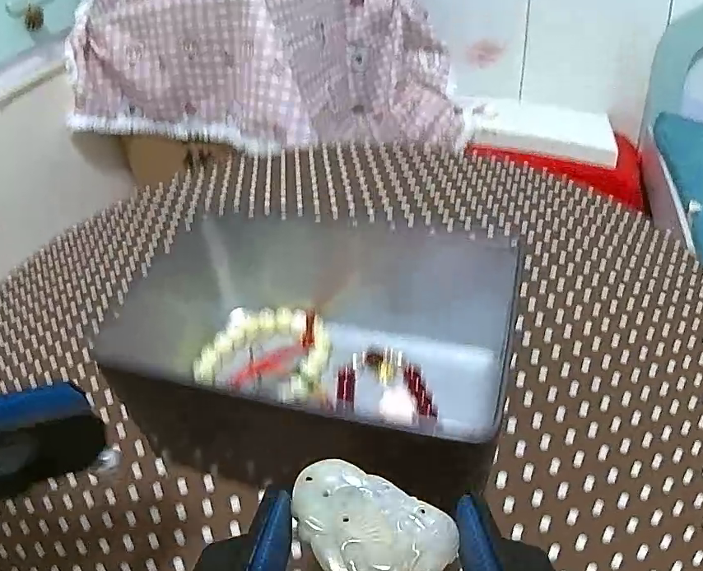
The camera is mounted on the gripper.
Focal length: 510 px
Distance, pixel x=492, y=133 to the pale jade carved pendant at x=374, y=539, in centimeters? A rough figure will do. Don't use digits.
one hundred twenty-five centimetres
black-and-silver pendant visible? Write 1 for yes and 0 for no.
0
